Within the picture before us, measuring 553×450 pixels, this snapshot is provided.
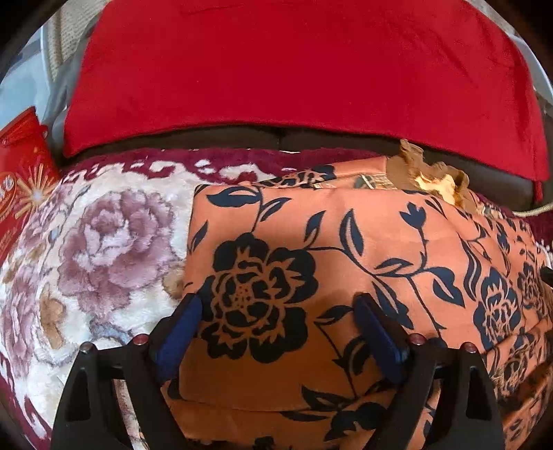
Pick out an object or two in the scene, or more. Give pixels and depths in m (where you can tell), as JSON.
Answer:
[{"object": "plush floral blanket", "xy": [104, 249], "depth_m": 0.143}, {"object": "red printed bag", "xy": [21, 179]}, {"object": "big red cushion", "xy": [294, 69], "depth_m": 0.226}]

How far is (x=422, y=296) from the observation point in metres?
0.09

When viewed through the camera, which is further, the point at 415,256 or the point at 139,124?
the point at 139,124

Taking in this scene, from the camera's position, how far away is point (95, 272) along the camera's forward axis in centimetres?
13.0

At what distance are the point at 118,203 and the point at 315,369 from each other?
222 millimetres

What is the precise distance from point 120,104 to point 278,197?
0.37 meters

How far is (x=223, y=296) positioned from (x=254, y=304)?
0.74 inches

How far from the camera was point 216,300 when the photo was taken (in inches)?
4.39

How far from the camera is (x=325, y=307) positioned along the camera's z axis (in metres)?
0.10

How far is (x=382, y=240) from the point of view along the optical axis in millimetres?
118

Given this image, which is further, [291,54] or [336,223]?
[291,54]

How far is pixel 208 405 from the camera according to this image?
2.91 inches

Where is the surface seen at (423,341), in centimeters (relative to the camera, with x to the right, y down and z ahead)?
(5.9, 4.2, 6.2)

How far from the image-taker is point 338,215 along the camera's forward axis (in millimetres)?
132

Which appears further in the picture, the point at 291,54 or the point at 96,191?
the point at 291,54

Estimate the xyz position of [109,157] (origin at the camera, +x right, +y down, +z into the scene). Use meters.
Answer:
(-0.280, -0.135, 0.256)

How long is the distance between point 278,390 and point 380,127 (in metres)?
0.31

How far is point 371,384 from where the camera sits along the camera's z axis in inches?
2.88
